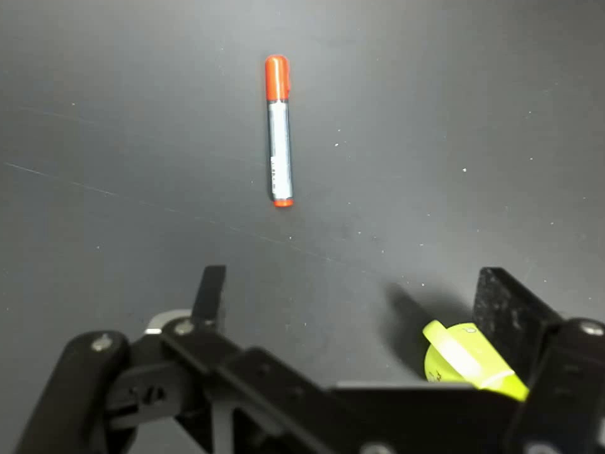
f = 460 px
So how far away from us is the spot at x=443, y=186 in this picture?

The spot at x=443, y=186 sits about 17.5 in away.

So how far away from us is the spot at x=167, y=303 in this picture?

The spot at x=167, y=303 sits about 17.6 in away.

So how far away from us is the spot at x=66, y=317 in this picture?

The spot at x=66, y=317 sits about 17.5 in away.

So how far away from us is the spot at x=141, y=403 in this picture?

The spot at x=141, y=403 sits about 4.4 in away.

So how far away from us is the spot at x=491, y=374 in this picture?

The spot at x=491, y=374 sits about 15.1 in away.

